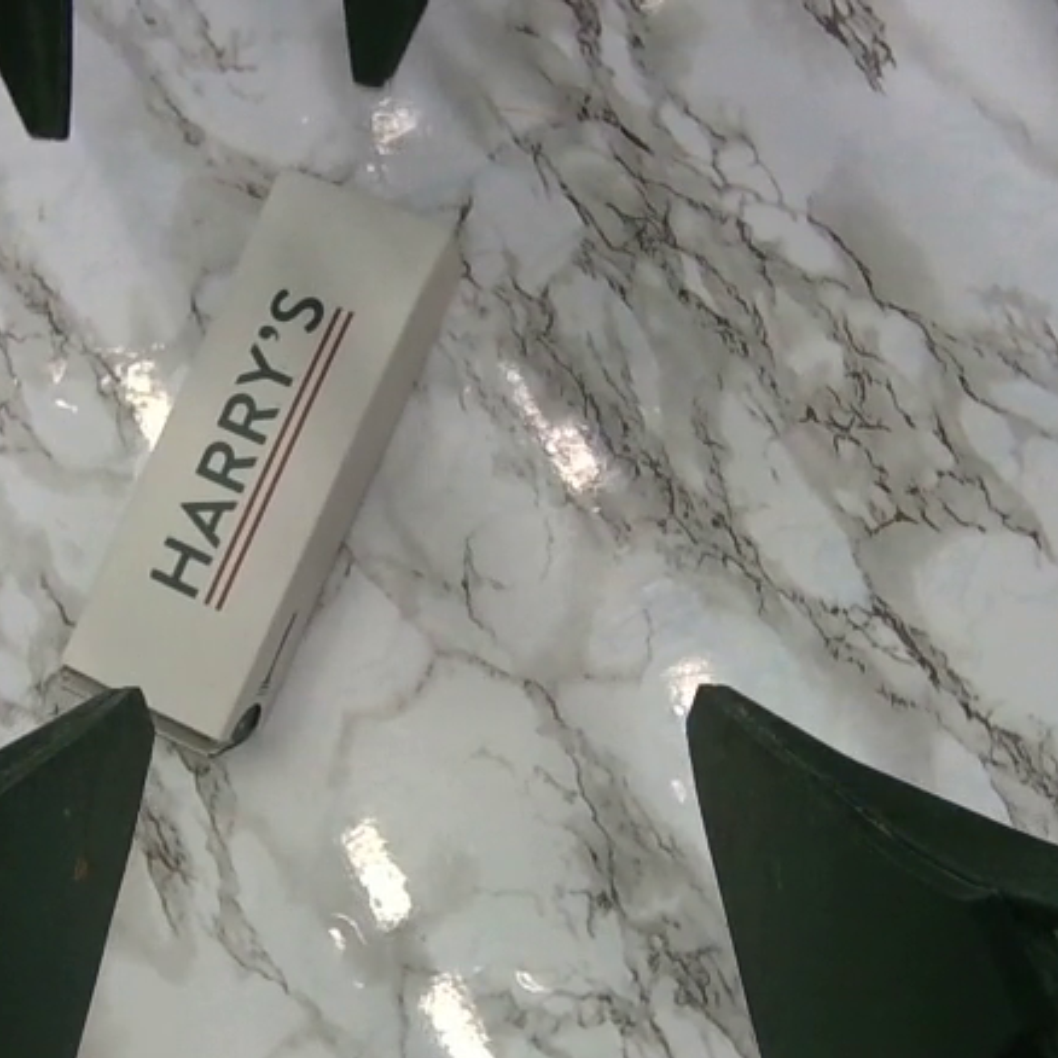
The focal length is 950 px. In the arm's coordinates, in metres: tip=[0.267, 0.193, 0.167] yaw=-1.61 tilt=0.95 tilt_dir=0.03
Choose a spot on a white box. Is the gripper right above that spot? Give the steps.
White box: at (310, 361)
Going straight down, the gripper lands at: (481, 681)
Gap right in the image ~ -0.047 m
Gap up in the image ~ 0.095 m
Image right, in the arm's axes = (cos(yaw), sin(yaw)) = (cos(-1.61), sin(-1.61)) = (-0.039, -0.999)
Image up, in the arm's axes = (-sin(yaw), cos(yaw)) = (0.999, -0.039)
Move = gap right * image right + gap up * image up = -0.047 * (-0.039, -0.999) + 0.095 * (0.999, -0.039) = (0.097, 0.043) m
Target = tip + move = (0.267, 0.193) + (0.097, 0.043) = (0.364, 0.236) m
Length of the move = sqrt(0.097**2 + 0.043**2) = 0.106 m
Lined up (within 0.02 m)? 0.106 >= 0.02, so no
